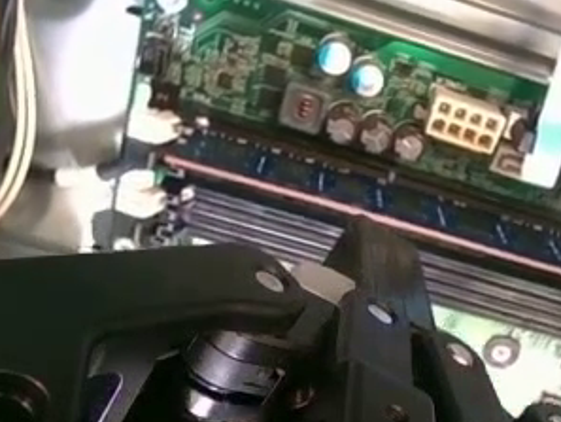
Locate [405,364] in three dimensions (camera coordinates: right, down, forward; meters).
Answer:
(0.018, 0.022, 0.105)

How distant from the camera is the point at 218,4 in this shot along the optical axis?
19.4 cm

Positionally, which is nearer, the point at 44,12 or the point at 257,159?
the point at 257,159

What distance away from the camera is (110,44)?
8.28 inches

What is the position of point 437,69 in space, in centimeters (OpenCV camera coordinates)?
(4.1, -3.6, 19.4)

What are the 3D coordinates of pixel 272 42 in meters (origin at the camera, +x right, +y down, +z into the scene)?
(-0.001, -0.042, 0.196)

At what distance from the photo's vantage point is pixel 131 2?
20.6 centimetres

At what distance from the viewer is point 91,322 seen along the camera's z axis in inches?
3.34

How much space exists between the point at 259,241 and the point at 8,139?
0.242 ft

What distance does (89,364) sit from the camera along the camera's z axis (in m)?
0.08

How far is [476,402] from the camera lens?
0.11 m

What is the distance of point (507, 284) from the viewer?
0.21 m

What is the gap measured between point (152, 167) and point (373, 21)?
0.07 metres

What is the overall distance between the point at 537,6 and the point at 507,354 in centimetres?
10.2

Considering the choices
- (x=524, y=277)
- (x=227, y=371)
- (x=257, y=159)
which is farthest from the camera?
(x=524, y=277)

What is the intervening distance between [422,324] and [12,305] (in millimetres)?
70

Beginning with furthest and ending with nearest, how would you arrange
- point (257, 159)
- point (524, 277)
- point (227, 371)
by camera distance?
1. point (524, 277)
2. point (257, 159)
3. point (227, 371)

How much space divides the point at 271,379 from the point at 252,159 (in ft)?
0.29

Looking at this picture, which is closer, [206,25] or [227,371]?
[227,371]

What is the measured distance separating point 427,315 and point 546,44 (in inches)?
4.04

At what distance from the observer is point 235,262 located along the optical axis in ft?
0.37

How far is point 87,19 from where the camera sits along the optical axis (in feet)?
0.69
